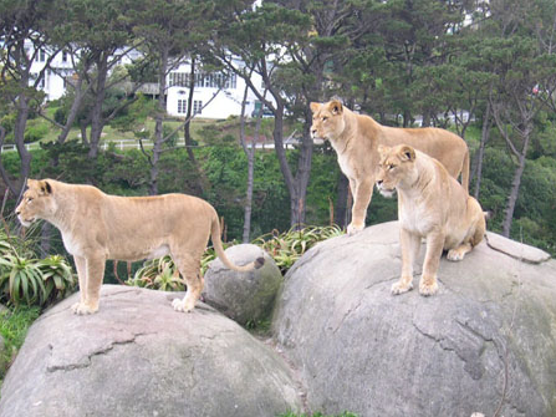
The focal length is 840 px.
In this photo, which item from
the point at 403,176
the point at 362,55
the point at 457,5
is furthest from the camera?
the point at 457,5

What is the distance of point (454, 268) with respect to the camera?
34.8ft

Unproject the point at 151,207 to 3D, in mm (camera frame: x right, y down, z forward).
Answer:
(-1583, -14, 10497)

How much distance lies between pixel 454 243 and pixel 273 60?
86.0 ft

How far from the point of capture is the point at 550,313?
10.4 m

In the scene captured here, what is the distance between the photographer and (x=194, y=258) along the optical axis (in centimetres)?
1071

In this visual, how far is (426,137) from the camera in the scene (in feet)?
39.7

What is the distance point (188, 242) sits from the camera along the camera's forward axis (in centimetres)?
1060

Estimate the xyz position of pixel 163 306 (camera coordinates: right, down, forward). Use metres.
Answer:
(-1.54, 1.33, 11.32)

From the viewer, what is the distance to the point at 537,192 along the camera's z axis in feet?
130

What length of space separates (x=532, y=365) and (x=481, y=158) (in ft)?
88.0

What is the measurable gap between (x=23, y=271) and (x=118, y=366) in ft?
11.1

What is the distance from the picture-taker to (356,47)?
3722 cm

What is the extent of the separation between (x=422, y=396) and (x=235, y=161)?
34630 millimetres

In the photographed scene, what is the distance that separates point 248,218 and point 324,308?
74.3ft

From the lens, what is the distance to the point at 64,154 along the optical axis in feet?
103

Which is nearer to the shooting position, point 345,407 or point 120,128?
point 345,407

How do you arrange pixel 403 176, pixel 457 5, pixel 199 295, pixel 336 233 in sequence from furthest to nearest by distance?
1. pixel 457 5
2. pixel 336 233
3. pixel 199 295
4. pixel 403 176

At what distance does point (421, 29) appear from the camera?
37.8m

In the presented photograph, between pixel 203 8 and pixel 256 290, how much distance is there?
22834mm

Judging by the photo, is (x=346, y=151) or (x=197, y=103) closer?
(x=346, y=151)

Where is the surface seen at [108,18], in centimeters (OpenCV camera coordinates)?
(-657, -739, 3292)
